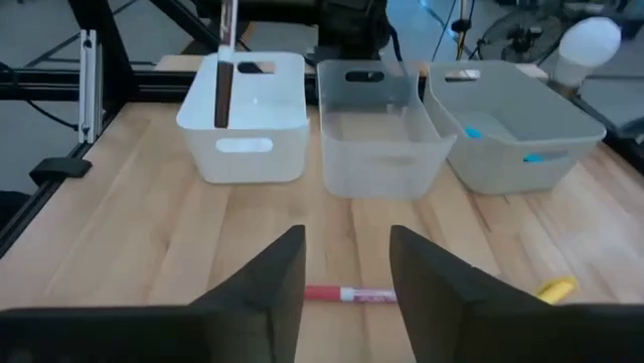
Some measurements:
**Question:** how far away is the red marker at <316, 292> from the camera in this shot
(Unit: cm) Return JSON.
**Answer:** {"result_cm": 27.8}

**Question:** What is the full left/right, up/down, forward/back move of the jaws toward the yellow marker at <559, 286>? (Unit: cm) Return JSON. Count right and down and forward as positive.
**Answer:** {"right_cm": 20.4, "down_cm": 13.2, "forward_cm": 14.3}

**Question:** How far ahead along the tool axis is the white bin at <526, 134> from the TCP? (Unit: cm) Return JSON.
**Answer:** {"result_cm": 34.7}

**Question:** The red marker at <316, 292> relative to the end effector axis, up/down, as seen from the wrist camera? (Unit: cm) Return JSON. Use signs: + is down.
**Answer:** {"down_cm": 12.9}

**Question:** Is the gripper currently to the right of the red marker at <316, 292>, so that it must move left? Return JSON.
**Answer:** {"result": true}

